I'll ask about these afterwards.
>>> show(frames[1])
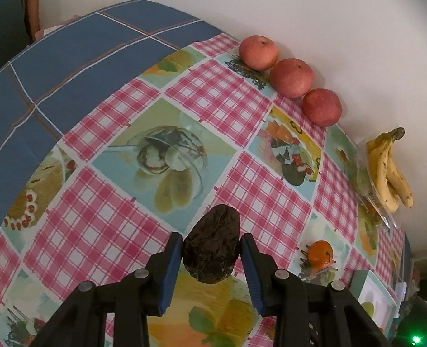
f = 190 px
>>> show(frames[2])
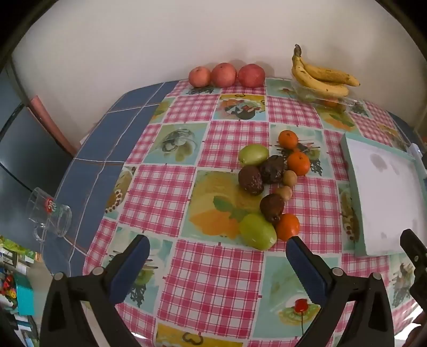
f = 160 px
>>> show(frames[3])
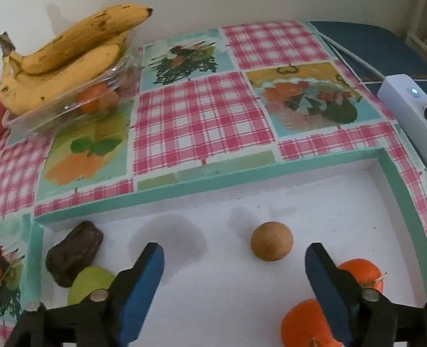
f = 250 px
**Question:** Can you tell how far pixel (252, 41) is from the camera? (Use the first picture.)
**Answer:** about 10.7 inches

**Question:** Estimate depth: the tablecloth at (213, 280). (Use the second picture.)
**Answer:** about 7.4 inches

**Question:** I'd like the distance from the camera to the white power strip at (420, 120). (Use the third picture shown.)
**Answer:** about 6.8 inches

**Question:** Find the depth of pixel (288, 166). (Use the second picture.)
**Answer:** about 9.3 inches

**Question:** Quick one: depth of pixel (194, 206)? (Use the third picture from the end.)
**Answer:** about 7.2 inches

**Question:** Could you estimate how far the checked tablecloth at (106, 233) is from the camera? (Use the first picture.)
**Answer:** about 5.7 inches

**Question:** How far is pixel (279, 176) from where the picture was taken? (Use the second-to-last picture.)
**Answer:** about 8.8 inches

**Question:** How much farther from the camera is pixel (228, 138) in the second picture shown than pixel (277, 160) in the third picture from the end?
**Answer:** 2.6 inches

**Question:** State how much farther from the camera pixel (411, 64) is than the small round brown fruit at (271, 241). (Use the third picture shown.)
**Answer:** about 4.8 inches

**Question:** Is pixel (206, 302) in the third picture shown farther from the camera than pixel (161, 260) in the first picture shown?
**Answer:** yes

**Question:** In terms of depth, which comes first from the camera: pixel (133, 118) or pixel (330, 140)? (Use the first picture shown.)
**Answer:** pixel (133, 118)

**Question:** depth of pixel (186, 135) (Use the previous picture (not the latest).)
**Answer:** about 12.9 inches

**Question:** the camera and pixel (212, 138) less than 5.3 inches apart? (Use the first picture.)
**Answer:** no

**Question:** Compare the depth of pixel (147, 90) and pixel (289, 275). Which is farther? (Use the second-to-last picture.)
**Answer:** pixel (147, 90)

